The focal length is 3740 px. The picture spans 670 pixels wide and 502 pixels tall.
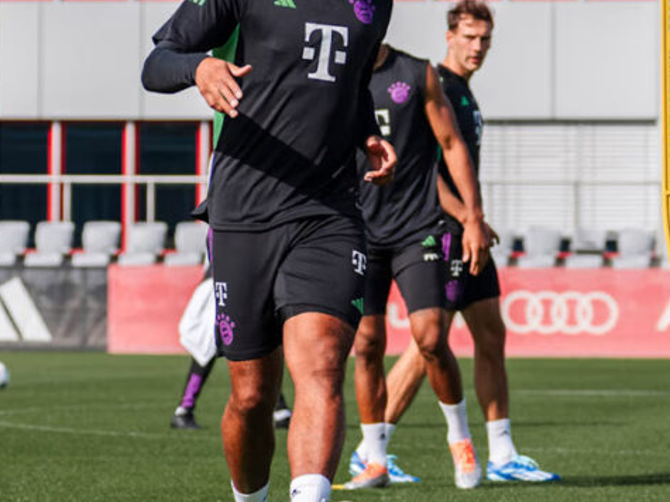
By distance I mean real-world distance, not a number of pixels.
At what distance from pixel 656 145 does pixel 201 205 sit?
167 feet

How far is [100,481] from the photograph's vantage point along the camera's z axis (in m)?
19.6

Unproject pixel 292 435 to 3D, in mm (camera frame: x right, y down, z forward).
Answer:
(-135, 588, 11946)

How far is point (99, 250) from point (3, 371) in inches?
861

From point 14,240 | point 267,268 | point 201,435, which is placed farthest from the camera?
point 14,240

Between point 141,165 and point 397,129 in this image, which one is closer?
point 397,129

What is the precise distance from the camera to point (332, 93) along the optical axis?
12031mm

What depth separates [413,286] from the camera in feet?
62.1

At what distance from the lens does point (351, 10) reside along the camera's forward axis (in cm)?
1212

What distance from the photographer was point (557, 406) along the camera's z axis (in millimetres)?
31127

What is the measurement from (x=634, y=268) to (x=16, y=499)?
1168 inches

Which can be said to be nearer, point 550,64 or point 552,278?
point 552,278

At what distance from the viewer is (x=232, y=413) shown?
12248 mm

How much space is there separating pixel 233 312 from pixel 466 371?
93.6 ft

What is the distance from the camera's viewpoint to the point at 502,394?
2049cm

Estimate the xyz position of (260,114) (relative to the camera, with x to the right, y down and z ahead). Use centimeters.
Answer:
(-24, -44, 1202)

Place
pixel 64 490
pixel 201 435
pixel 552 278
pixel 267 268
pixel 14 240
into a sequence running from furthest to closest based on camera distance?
1. pixel 14 240
2. pixel 552 278
3. pixel 201 435
4. pixel 64 490
5. pixel 267 268

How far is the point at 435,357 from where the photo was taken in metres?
19.3

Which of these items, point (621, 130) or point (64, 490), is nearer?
point (64, 490)

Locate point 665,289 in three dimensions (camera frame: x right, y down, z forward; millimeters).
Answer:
(4092, 481, 46439)

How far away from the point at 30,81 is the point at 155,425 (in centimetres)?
3761

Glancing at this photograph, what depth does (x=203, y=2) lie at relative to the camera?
1199 centimetres

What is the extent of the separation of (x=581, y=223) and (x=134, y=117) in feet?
26.1
